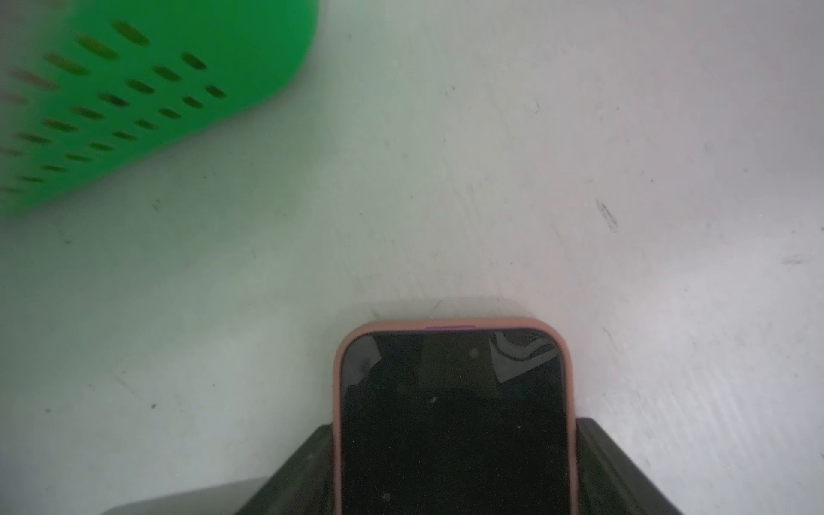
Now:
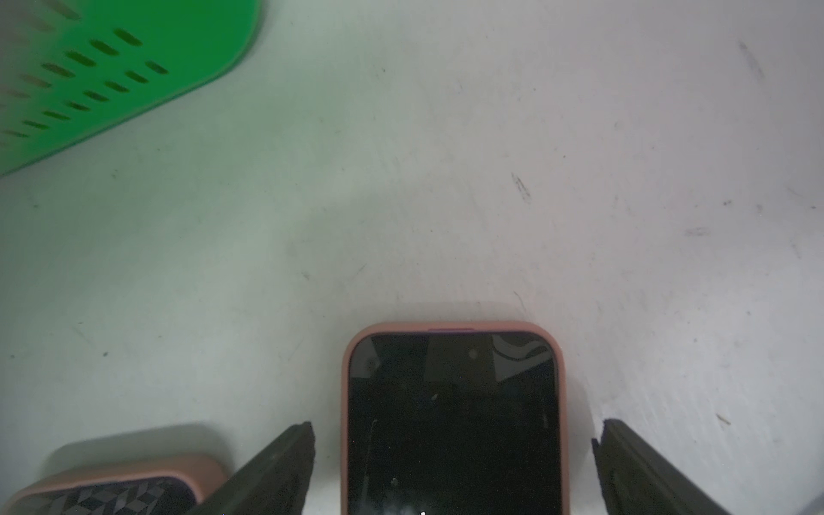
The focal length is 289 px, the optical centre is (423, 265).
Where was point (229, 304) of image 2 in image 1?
[291, 347]
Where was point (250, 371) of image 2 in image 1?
[317, 421]
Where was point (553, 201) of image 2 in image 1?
[641, 229]
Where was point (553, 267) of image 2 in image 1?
[644, 300]
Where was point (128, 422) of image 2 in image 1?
[182, 481]
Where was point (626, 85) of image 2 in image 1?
[713, 103]
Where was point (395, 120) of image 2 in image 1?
[467, 142]
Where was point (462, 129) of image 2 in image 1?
[540, 152]
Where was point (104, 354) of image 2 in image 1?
[153, 406]
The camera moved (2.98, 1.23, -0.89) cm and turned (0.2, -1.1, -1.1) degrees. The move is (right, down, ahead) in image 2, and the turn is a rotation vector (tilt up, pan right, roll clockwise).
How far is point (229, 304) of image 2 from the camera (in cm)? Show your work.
In image 1: (291, 347)
Lens distortion: small
With the camera's turn undone = (291, 347) rotated by (-0.2, 1.1, 1.1) degrees = (296, 345)
Disparity in x = 296 - 229 = 67 px
Pixels from centre = 296 - 423 = -127 px
Depth = (focal length * move right - pixels from centre * move ahead) / disparity = (289 * 2.98 - (-127) * (-0.89)) / 67 = (861.22 - 113.03) / 67 = 748.19 / 67 = 11.2 cm
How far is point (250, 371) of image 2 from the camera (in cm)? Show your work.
In image 1: (317, 421)
Lens distortion: small, but non-square pixels can throw off triangulation
Depth ≈ 10.9 cm
